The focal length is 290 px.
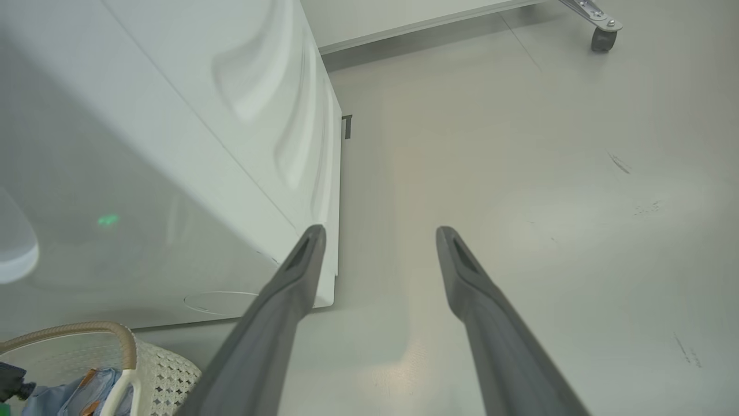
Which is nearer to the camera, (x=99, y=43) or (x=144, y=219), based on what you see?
(x=99, y=43)

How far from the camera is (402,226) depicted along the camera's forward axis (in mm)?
440

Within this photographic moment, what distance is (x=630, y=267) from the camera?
1.076 ft

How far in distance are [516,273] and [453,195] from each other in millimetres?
147

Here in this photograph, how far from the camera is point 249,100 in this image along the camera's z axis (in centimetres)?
24.7

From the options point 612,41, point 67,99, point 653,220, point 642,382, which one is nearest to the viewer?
point 67,99

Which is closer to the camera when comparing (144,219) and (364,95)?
(144,219)

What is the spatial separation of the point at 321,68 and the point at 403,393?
50.6 centimetres

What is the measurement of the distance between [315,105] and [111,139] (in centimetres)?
32.7

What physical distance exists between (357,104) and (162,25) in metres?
0.53

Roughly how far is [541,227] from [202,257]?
40.4cm

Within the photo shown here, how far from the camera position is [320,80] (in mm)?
485

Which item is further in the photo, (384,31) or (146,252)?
(384,31)

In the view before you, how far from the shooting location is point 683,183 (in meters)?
0.37

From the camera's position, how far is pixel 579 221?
37.8cm

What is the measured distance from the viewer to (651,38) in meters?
0.56

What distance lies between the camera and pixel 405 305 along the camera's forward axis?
36.8cm

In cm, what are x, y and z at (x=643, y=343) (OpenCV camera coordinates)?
(29.2, 14.6, 28.3)

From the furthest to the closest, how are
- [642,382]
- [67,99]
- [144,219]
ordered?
1. [642,382]
2. [144,219]
3. [67,99]

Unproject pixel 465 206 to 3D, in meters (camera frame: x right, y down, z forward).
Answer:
(0.151, 0.002, 0.434)

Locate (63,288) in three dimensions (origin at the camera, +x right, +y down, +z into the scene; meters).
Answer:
(-0.296, 0.082, 0.265)

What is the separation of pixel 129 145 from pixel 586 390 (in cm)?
42.4

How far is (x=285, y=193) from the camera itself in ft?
0.94
